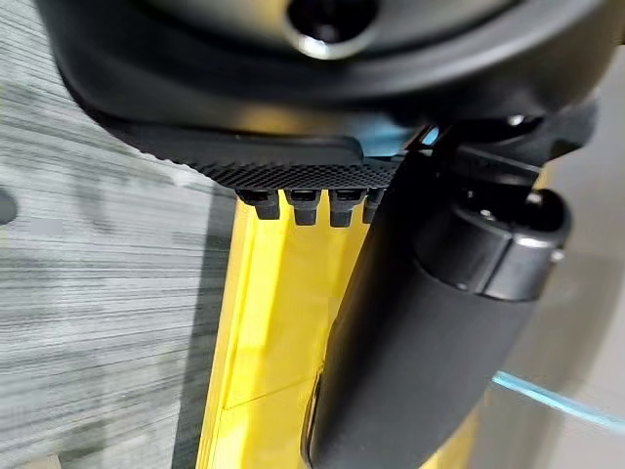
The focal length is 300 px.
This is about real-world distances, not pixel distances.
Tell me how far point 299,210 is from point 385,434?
134 millimetres

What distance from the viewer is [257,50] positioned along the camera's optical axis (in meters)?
0.047

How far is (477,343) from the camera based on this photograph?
0.244ft

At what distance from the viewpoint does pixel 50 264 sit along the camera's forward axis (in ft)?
1.748

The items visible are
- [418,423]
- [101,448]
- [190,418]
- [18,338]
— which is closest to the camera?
[418,423]

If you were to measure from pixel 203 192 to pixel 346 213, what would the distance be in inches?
24.26

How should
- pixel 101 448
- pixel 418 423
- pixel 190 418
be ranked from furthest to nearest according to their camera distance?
pixel 190 418 → pixel 101 448 → pixel 418 423

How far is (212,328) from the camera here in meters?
0.830

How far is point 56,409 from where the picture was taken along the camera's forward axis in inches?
23.34

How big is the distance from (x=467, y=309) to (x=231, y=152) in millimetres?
67

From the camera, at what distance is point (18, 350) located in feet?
1.728

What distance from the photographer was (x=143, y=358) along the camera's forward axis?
2.302 feet

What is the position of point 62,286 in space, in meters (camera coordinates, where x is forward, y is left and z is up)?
(0.556, 0.493, -0.071)

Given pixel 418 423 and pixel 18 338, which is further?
pixel 18 338

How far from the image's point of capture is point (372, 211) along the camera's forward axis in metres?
0.174

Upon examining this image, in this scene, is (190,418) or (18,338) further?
(190,418)

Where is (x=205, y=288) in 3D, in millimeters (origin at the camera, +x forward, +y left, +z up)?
(780, 319, -106)

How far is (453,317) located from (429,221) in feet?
0.080

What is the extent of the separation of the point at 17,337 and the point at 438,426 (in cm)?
73.2

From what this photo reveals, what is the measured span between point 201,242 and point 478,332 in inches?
29.62

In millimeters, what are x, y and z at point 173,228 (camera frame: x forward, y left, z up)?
(678, 350, 45)

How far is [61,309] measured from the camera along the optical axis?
56.1 cm
